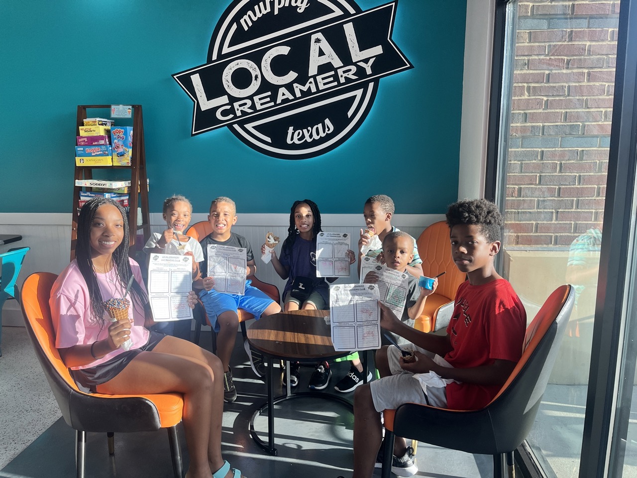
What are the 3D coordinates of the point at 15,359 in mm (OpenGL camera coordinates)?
(-2170, -865, -3369)

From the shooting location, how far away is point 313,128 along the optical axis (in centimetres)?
365

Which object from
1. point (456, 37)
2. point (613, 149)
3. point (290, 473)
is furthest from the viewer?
point (456, 37)

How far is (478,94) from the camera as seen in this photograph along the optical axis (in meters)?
3.23

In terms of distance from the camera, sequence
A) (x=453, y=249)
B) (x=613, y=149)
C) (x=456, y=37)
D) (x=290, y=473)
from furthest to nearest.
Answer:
(x=456, y=37), (x=290, y=473), (x=453, y=249), (x=613, y=149)

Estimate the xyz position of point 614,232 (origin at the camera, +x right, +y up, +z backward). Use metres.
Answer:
(0.89, 0.02, -1.42)

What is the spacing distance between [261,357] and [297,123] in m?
1.77

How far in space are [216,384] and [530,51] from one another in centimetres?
229

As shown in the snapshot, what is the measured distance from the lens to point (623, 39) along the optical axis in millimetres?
1395

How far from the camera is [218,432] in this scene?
1995 millimetres

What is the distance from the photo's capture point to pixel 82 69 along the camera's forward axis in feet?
12.3

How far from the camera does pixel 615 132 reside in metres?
1.42

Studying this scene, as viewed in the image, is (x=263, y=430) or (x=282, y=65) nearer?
(x=263, y=430)

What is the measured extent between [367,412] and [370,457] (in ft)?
0.55

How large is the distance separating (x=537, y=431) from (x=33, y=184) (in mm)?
4083

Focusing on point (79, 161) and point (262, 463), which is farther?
point (79, 161)

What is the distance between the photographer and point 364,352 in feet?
8.37

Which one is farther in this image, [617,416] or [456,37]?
[456,37]

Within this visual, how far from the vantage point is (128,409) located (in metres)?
1.74

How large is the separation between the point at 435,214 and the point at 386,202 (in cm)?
81

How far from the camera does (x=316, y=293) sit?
121 inches

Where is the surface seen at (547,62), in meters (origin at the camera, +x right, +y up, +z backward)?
(1.08, 0.83, -2.22)

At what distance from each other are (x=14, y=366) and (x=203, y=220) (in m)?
1.66
